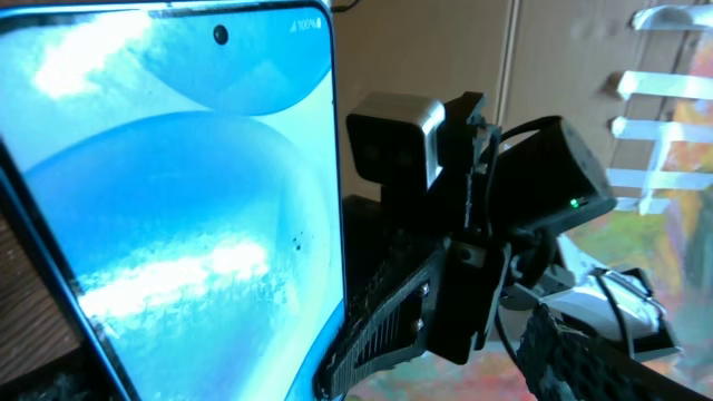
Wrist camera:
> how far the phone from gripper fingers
Approx. 63 millimetres.
